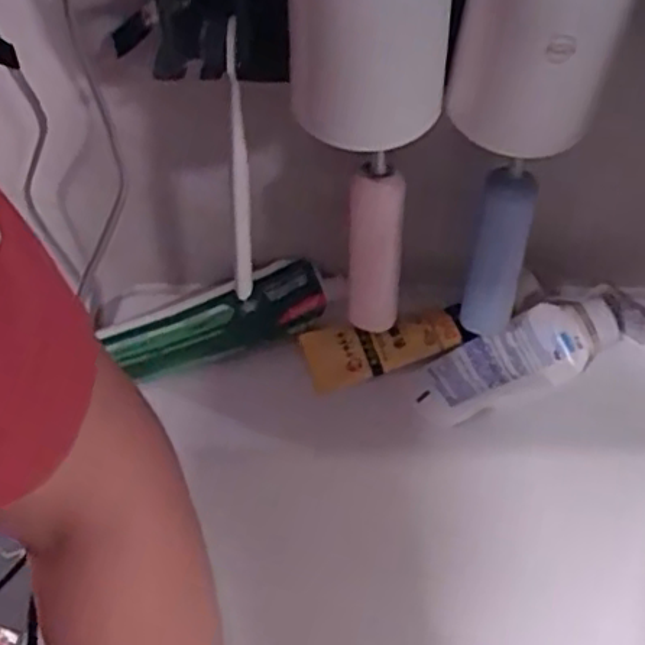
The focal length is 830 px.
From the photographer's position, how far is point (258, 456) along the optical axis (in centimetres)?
53.8

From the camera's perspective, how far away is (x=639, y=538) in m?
0.503

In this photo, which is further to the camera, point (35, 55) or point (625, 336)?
point (625, 336)

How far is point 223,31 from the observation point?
380 millimetres

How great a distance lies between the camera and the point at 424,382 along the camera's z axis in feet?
1.793

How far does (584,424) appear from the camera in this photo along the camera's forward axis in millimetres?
526

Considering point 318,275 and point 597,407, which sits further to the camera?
point 318,275

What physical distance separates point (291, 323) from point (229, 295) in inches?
1.92

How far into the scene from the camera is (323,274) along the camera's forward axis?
23.68 inches

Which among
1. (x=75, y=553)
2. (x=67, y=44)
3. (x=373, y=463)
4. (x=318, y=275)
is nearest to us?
(x=75, y=553)

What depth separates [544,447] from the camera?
524mm

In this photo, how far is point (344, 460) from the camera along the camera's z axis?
0.526 metres

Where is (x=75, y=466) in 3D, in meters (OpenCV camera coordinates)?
(-0.086, 0.050, 0.296)

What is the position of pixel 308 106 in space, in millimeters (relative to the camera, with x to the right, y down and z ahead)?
(-6, -93, 353)

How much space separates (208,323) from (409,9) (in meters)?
0.340

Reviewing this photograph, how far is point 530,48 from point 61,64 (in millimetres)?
273

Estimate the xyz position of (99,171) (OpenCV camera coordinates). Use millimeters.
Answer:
(-143, -97, 534)

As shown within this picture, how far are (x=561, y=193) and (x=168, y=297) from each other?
296 mm

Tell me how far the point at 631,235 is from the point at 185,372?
32.2 centimetres

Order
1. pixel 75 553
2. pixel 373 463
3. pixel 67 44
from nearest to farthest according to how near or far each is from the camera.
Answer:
pixel 75 553
pixel 67 44
pixel 373 463

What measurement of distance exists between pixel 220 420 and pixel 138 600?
0.791 ft

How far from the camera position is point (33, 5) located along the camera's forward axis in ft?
1.486
